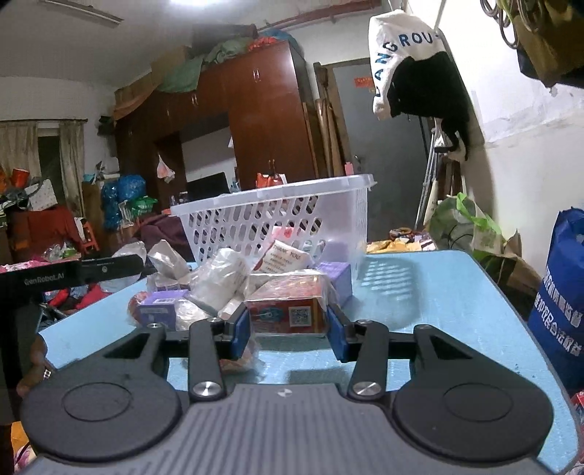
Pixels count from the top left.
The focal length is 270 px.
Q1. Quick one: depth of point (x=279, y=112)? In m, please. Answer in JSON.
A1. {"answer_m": 2.386}

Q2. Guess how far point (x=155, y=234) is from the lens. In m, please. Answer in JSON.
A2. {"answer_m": 1.094}

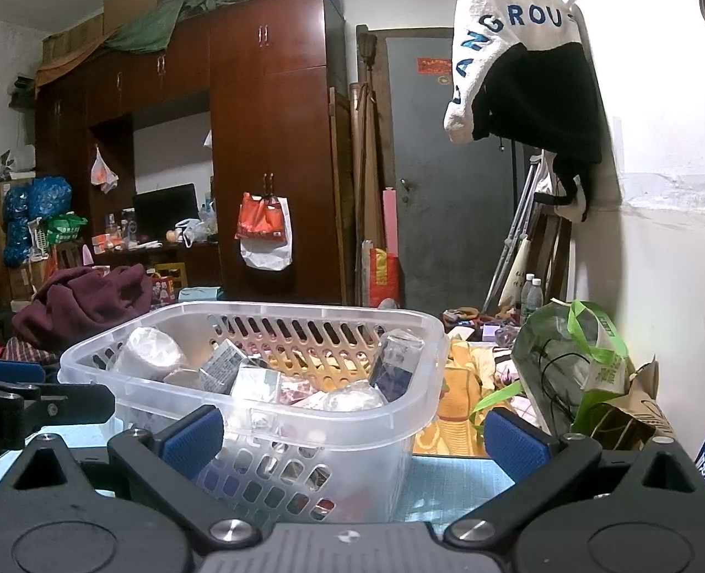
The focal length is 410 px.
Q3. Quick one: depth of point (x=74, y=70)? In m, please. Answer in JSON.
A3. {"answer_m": 2.443}

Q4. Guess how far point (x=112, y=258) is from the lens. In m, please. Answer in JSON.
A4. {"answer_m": 2.729}

